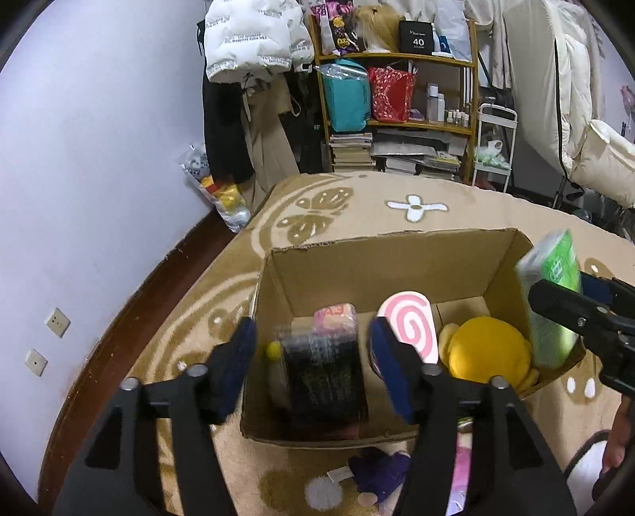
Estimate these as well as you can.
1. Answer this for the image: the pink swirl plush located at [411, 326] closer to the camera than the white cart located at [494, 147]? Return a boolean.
true
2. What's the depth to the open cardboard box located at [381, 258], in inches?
8.0 in
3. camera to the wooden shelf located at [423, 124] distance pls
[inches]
34.9 in
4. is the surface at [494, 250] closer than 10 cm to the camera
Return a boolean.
false
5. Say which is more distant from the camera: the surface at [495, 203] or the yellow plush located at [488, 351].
the surface at [495, 203]
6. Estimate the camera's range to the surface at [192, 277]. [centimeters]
107.8 cm
